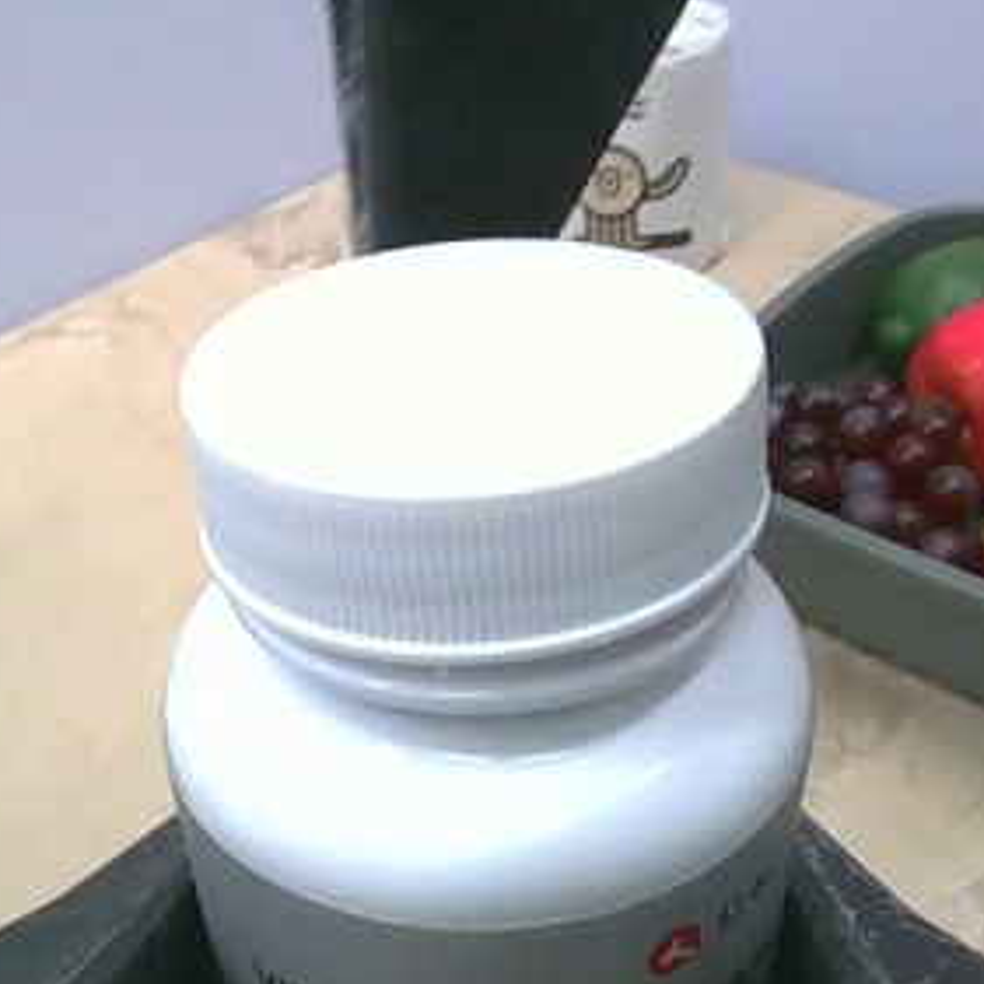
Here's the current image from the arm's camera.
[request] Does the white cap at (470, 449) come in narrower than 6 cm?
[reply] Yes
[request] Compared to the white cap at (470, 449), which way vertically is the vitamin bottle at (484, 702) in the image, down or up?
[reply] down
